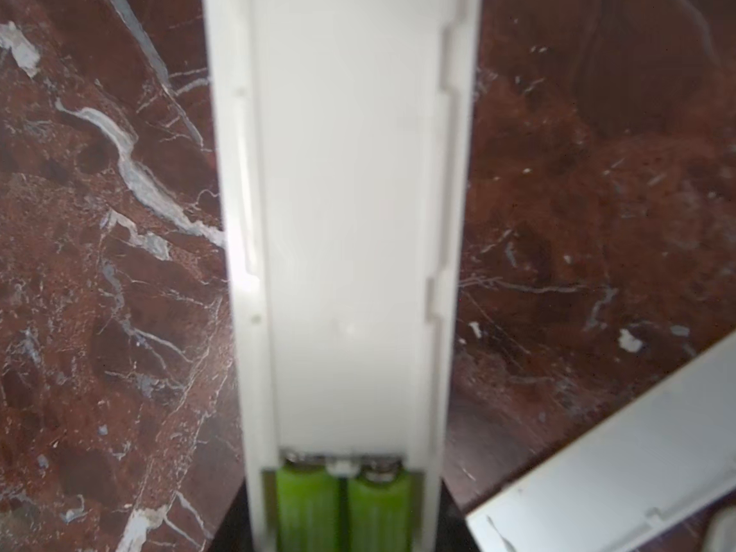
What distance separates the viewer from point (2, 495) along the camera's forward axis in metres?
0.197

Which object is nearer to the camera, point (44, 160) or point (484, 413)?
point (484, 413)

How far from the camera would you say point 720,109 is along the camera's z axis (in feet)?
0.405

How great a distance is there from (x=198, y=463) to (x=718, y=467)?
168mm

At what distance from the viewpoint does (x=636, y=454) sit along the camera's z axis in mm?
133

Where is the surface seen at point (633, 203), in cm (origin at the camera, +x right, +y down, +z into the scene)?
(7.6, -2.0, 13.0)

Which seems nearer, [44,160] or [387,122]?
[387,122]

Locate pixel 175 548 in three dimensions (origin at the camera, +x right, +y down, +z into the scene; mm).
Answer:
(-77, 100, 175)

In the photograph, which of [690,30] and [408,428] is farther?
[690,30]

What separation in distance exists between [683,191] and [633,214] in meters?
0.013

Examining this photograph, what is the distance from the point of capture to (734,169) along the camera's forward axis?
12.4 centimetres

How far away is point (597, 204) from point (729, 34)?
0.054 metres

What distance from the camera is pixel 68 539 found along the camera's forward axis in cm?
18.8

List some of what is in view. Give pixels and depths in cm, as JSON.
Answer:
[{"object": "long white back cover", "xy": [672, 450], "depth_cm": 13.1}, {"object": "long white remote control", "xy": [344, 184], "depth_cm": 5.1}]

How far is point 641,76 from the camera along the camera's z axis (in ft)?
0.416

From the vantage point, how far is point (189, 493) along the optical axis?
17.2 centimetres

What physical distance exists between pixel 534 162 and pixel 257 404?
0.110 metres

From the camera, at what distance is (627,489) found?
135mm
